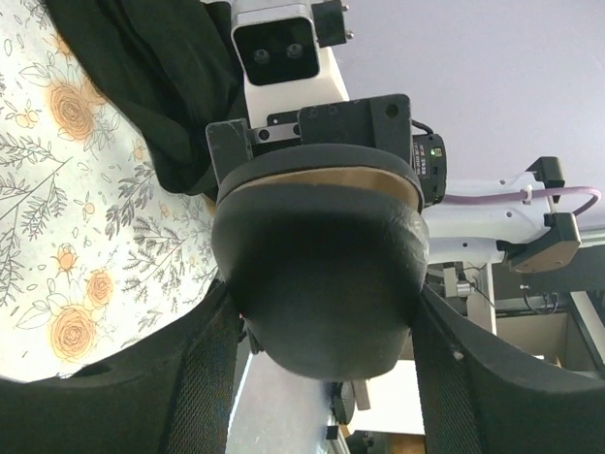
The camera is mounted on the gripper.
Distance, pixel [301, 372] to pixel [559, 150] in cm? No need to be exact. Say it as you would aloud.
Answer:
Seventy-eight centimetres
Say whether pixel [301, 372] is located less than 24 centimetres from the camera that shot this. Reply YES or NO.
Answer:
YES
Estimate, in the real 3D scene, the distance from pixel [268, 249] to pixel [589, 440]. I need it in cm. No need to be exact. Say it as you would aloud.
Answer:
Eight centimetres
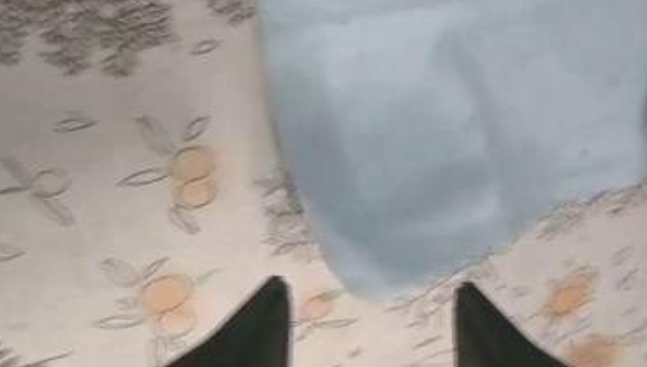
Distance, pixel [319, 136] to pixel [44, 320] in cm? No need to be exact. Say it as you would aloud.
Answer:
Eight centimetres
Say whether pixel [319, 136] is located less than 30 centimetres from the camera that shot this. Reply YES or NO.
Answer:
YES
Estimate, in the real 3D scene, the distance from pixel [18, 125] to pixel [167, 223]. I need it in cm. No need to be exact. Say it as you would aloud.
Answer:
Four centimetres
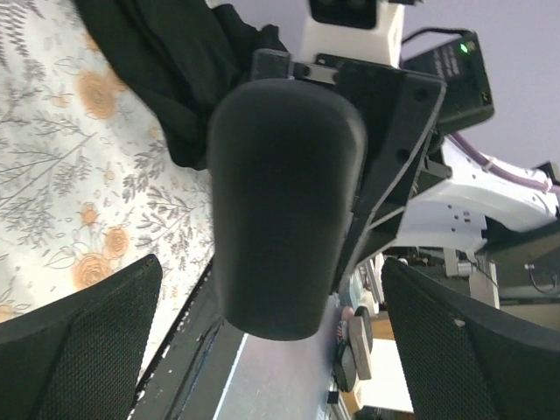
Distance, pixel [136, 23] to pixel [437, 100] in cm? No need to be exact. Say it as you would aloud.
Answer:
Thirty-five centimetres
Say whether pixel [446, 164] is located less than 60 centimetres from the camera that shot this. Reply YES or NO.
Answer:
YES
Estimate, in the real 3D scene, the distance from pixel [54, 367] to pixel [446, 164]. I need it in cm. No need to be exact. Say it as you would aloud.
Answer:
Thirty-seven centimetres
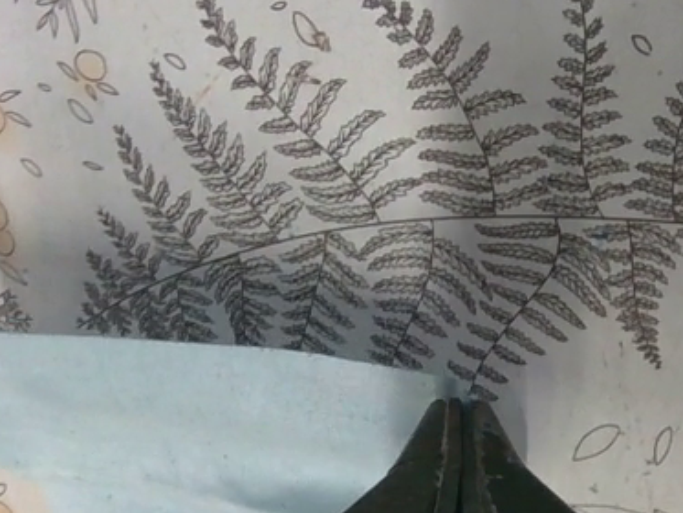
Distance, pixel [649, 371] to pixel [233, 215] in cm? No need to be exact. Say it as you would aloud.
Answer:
Nine centimetres
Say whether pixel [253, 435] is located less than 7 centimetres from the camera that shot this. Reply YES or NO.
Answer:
NO
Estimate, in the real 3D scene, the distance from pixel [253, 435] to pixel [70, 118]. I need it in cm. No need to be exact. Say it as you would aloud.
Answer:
Eight centimetres
